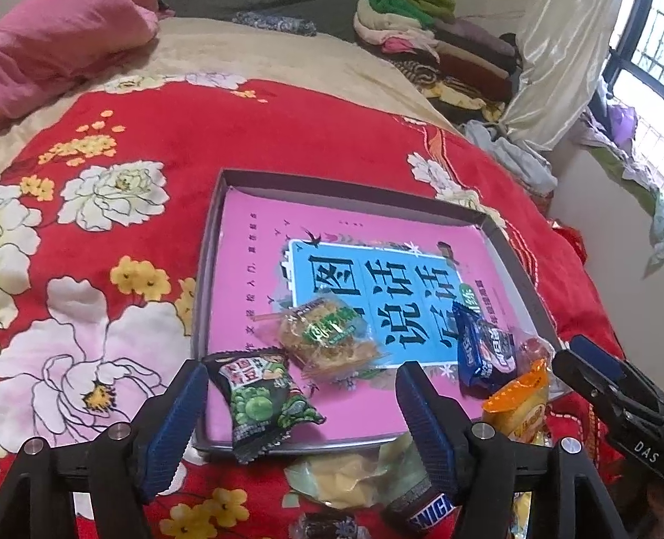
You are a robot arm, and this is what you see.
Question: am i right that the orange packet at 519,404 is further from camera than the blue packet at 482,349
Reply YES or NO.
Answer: NO

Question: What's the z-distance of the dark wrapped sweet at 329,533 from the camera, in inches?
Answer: Looks like 4.8 inches.

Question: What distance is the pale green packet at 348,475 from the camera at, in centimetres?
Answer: I'd estimate 13.1 centimetres.

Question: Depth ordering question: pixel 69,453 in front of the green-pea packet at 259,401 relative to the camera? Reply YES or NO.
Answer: YES

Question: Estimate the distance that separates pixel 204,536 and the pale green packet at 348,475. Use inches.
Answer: approx 3.1 inches

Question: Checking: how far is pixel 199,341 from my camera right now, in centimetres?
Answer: Depth: 16.8 centimetres.

